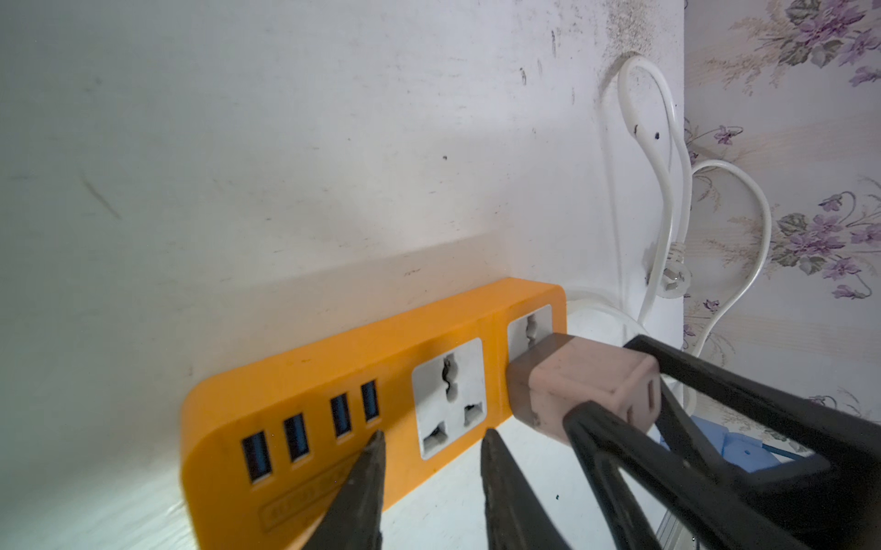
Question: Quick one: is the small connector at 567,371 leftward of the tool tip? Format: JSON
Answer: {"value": false}

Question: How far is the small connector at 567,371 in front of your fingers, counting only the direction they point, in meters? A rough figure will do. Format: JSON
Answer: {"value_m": 0.03}

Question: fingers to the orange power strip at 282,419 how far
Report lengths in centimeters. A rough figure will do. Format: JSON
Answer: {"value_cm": 5}

